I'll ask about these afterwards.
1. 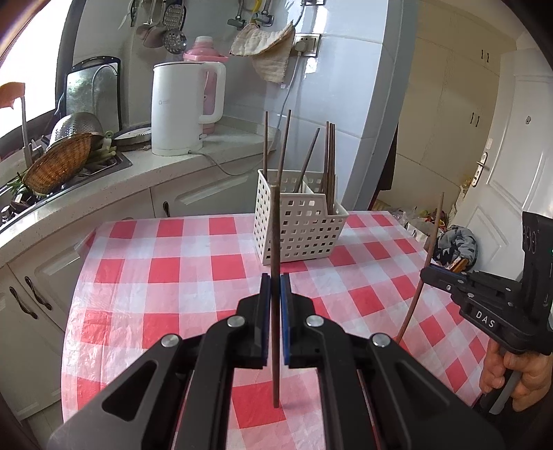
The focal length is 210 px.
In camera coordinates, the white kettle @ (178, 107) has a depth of 43 centimetres.
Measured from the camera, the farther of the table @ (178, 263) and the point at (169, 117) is the point at (169, 117).
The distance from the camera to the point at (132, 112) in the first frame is 61 centimetres.
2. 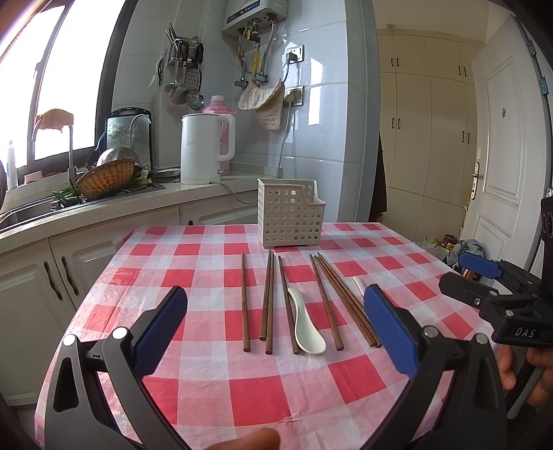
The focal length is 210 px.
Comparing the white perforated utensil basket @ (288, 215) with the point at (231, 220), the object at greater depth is the point at (231, 220).
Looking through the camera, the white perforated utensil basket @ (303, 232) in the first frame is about 35 centimetres away.
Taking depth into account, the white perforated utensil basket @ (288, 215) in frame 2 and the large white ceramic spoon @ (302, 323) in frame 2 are 26 centimetres apart.
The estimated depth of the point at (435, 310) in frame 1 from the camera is 33 centimetres.
